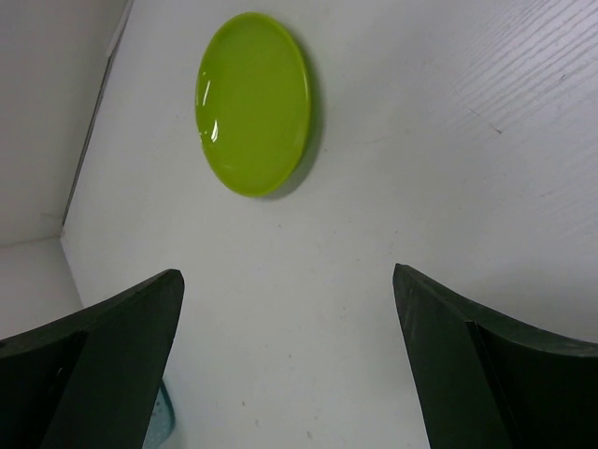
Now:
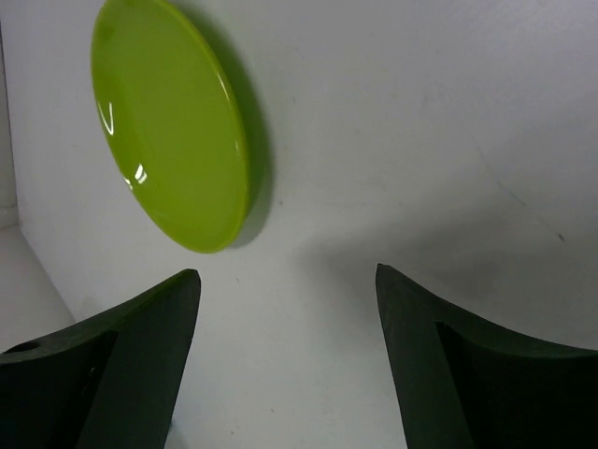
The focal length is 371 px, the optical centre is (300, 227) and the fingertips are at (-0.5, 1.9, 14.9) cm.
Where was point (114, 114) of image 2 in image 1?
[209, 89]
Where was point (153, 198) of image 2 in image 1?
[220, 154]
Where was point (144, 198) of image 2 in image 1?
[212, 156]
